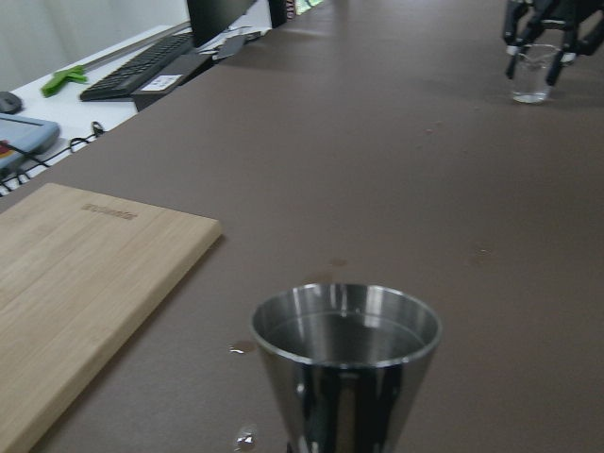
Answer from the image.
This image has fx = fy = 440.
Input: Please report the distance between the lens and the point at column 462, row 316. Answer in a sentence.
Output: Measured from the camera, the point at column 462, row 316 is 32.1 cm away.
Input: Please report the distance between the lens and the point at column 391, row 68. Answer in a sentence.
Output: Measured from the camera, the point at column 391, row 68 is 72.0 cm away.
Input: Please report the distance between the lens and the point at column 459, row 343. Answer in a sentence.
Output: Measured from the camera, the point at column 459, row 343 is 30.3 cm away.
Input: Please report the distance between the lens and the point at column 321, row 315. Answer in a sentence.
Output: Measured from the camera, the point at column 321, row 315 is 12.8 cm away.
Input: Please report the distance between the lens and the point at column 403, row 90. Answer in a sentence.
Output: Measured from the camera, the point at column 403, row 90 is 64.7 cm away.
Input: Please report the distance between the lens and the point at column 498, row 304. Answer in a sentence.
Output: Measured from the camera, the point at column 498, row 304 is 32.6 cm away.
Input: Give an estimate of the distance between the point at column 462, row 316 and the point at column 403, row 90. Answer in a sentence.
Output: Measured point to point, the point at column 462, row 316 and the point at column 403, row 90 are 42.4 cm apart.
